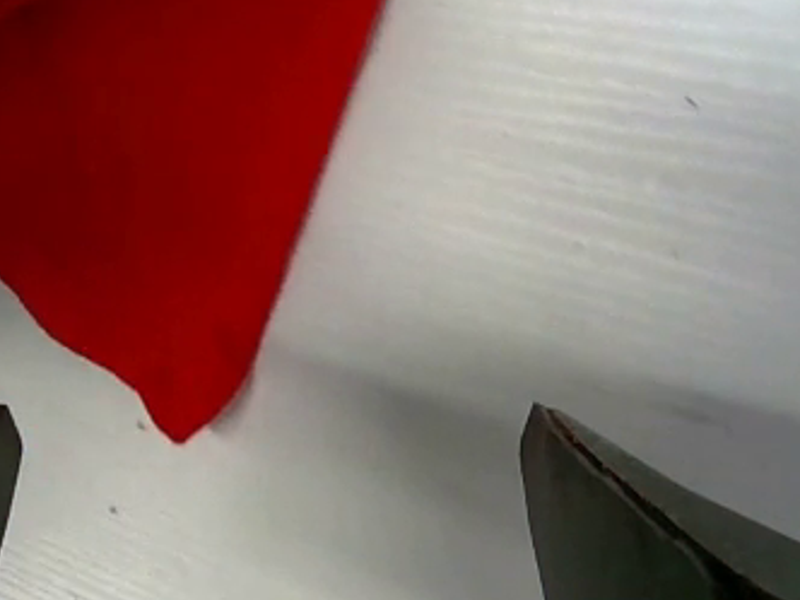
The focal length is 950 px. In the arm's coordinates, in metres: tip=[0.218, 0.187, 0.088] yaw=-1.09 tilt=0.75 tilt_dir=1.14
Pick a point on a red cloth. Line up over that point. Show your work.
Red cloth: pixel (97, 61)
Where the gripper would land: (452, 303)
Offset right in the image ≈ -0.094 m
Offset up in the image ≈ 0.050 m
Image right, in the arm's axes = (cos(yaw), sin(yaw)) = (cos(-1.09), sin(-1.09)) = (0.462, -0.887)
Image up, in the arm's axes = (-sin(yaw), cos(yaw)) = (0.887, 0.462)
Move = offset right * image right + offset up * image up = -0.094 * (0.462, -0.887) + 0.050 * (0.887, 0.462) = (0.001, 0.106) m
Goal = tip + move = (0.218, 0.187) + (0.001, 0.106) = (0.219, 0.293) m
Length of the move = sqrt(0.001^2 + 0.106^2) = 0.106 m
Lined up already (within 0.02 m)? 0.106 >= 0.02, so no
